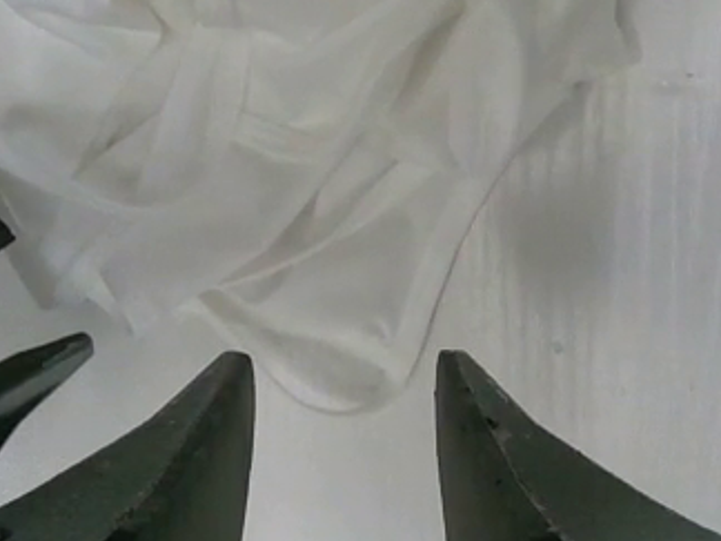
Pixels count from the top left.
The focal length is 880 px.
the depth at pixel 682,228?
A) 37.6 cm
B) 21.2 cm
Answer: B)
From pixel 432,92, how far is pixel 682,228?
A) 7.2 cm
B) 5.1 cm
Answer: A)
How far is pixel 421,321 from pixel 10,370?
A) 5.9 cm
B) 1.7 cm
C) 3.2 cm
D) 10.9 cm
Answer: D)
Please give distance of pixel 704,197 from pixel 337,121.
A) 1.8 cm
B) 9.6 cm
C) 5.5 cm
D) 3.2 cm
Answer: B)
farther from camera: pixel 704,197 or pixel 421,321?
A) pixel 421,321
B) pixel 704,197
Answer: A)
